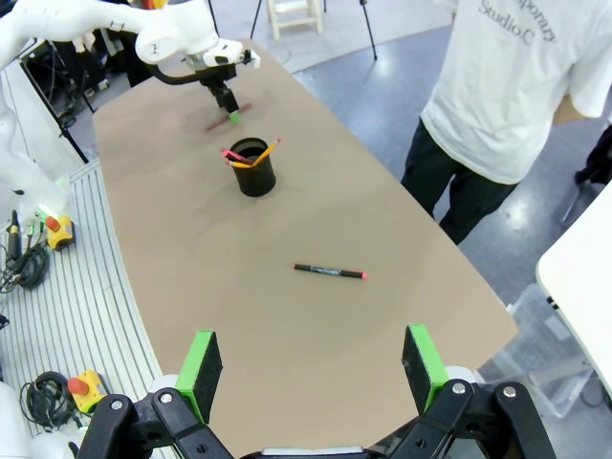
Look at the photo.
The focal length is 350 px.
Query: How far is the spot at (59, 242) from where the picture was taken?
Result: 85.6 cm
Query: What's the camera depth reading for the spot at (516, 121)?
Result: 66.8 cm
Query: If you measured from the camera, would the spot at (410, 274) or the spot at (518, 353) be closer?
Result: the spot at (410, 274)
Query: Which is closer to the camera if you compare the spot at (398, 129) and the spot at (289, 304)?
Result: the spot at (289, 304)
